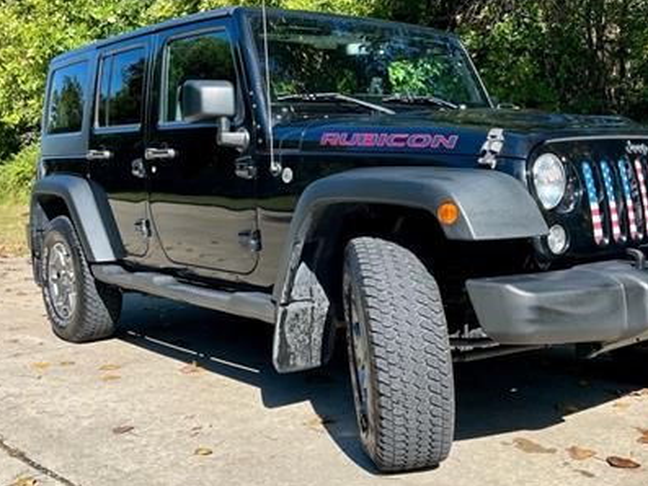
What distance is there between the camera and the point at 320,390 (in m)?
4.74

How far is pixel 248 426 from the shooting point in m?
4.20

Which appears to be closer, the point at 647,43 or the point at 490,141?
the point at 490,141

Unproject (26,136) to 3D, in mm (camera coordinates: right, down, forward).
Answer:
(-7188, -2593, 22344)

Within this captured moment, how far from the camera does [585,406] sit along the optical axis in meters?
4.29

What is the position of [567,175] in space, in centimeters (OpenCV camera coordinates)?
(89, -25, 330)

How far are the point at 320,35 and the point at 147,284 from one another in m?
1.69

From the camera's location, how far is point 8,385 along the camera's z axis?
512 cm

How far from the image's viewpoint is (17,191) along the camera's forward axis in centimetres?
2044

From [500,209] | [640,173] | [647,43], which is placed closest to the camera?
[500,209]

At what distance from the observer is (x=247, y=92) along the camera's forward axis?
4.33 meters

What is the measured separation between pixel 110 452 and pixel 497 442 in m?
1.65

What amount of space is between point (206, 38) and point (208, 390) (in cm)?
184

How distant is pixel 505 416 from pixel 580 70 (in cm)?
845

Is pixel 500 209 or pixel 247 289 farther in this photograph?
pixel 247 289

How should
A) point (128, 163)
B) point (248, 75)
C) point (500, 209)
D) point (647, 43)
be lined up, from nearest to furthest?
point (500, 209) → point (248, 75) → point (128, 163) → point (647, 43)

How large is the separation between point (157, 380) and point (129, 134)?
1.45 m

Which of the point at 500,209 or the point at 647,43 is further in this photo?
the point at 647,43

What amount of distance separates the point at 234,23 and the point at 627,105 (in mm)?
8637

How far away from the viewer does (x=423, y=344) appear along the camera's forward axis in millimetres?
3219

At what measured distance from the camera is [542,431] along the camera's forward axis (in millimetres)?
3950

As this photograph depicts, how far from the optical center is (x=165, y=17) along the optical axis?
544 inches

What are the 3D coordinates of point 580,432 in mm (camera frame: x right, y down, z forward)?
(1102, 817, 3898)
